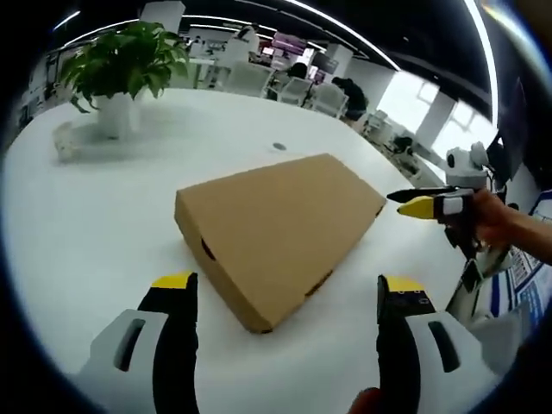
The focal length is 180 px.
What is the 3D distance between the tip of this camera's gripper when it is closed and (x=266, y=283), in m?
0.019

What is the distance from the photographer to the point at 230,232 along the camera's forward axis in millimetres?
154

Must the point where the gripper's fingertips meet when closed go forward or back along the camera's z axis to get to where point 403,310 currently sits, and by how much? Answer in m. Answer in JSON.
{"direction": "back", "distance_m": 0.066}

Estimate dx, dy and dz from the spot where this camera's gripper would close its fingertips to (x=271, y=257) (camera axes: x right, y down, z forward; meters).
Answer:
(-0.009, -0.002, 0.026)

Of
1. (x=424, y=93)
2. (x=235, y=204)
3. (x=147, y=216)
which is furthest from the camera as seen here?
(x=424, y=93)

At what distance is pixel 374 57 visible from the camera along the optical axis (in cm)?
421.3

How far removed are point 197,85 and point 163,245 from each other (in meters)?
3.331

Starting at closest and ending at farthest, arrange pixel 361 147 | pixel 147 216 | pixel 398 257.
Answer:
1. pixel 147 216
2. pixel 398 257
3. pixel 361 147

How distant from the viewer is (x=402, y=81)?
393.0 cm

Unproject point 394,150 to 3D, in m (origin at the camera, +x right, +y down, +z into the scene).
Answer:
(2.907, -1.319, 4.083)

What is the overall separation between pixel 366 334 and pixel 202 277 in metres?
0.244

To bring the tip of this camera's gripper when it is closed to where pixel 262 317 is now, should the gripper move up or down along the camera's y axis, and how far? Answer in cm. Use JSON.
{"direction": "down", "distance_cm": 3.3}

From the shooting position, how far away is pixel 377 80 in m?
4.644

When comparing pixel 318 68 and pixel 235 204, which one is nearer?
pixel 235 204

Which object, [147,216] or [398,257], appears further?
[398,257]

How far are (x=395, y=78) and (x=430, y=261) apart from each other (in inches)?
251.51

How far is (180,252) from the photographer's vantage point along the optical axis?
0.205 m

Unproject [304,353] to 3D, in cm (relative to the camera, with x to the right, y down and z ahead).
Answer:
(2.3, 18.2, 16.1)

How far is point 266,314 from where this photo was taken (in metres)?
0.113

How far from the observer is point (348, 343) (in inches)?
7.08

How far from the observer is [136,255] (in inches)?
6.78

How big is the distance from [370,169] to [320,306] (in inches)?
22.73

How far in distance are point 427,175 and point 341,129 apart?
1681 mm

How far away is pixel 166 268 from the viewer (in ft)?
0.595

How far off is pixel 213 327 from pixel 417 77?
21.472 feet

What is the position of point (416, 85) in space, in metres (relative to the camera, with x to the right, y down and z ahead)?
(3.958, -3.444, 3.596)
